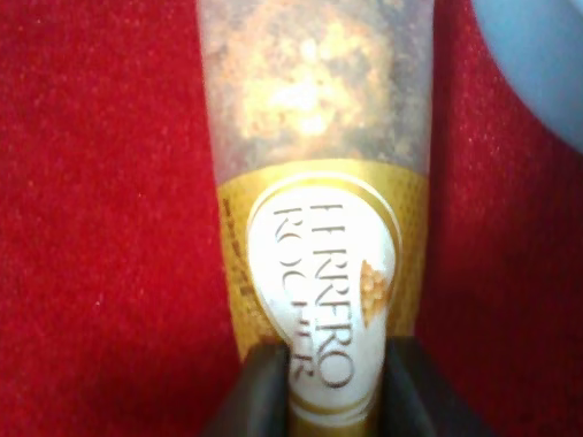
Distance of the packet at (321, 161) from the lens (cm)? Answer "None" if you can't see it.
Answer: about 10.9 centimetres
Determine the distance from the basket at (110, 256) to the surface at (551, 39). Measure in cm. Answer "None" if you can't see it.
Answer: None
